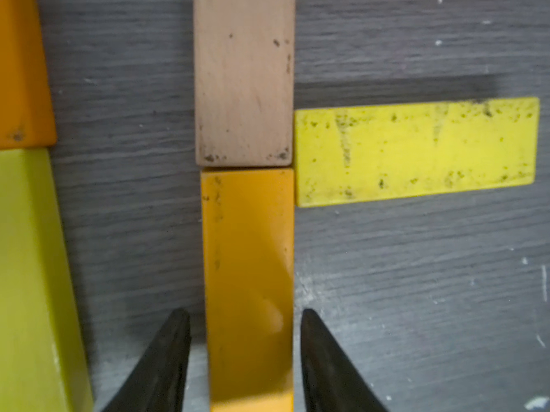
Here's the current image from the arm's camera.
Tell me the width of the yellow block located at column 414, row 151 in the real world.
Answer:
Somewhere near 2.9 cm.
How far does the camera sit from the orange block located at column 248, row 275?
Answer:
Approximately 8.4 cm.
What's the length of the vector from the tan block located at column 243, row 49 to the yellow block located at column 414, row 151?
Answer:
6.4 cm
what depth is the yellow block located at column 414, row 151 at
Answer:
Depth: 9.1 cm.
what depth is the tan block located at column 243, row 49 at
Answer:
I'd say 7.9 cm.
